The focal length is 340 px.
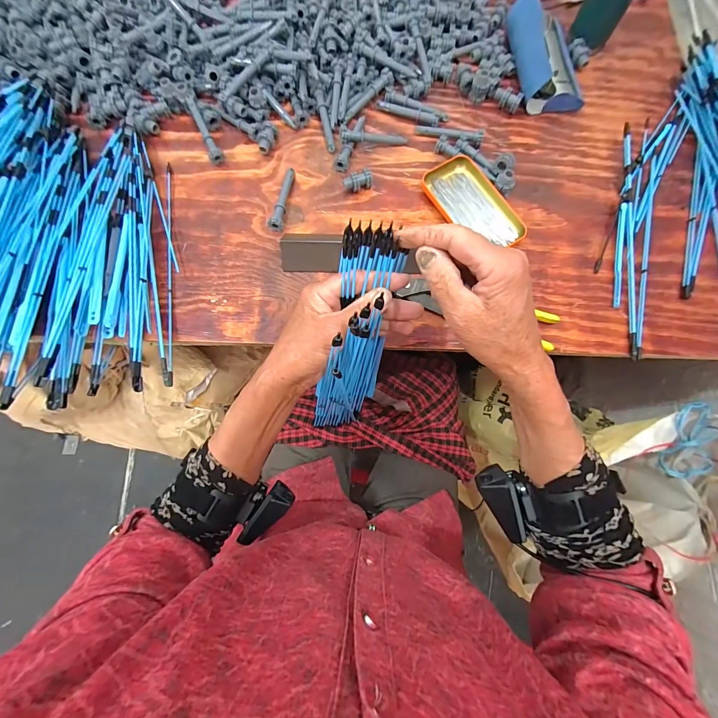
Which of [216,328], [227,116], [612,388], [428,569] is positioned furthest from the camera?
[612,388]

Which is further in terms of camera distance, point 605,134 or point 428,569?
point 605,134

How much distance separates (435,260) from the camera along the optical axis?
25.5cm

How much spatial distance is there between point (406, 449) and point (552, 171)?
471 mm

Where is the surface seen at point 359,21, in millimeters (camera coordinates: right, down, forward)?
(1, -496, 500)

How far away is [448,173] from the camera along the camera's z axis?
1.560ft

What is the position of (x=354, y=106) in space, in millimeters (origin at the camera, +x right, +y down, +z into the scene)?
(-7, -365, 492)

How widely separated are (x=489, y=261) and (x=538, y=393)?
0.106 m

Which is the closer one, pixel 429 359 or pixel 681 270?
pixel 681 270

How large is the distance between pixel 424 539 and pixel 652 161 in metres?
0.634

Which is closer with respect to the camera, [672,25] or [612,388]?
[672,25]

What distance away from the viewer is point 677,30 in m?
0.574

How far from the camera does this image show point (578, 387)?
1092 mm

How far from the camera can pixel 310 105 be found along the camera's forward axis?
489 millimetres

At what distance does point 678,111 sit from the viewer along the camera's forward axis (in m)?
0.514

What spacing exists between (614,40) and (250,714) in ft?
3.027

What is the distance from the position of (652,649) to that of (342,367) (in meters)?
0.354

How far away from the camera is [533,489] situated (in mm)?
299

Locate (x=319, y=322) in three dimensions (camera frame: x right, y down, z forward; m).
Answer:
(-0.034, -0.032, 0.294)

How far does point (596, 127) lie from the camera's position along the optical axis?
50.8 centimetres

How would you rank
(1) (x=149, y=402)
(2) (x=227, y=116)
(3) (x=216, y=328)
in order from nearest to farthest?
(3) (x=216, y=328) < (2) (x=227, y=116) < (1) (x=149, y=402)

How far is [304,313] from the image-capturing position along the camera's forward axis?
0.302 m

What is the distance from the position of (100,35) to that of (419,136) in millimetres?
492
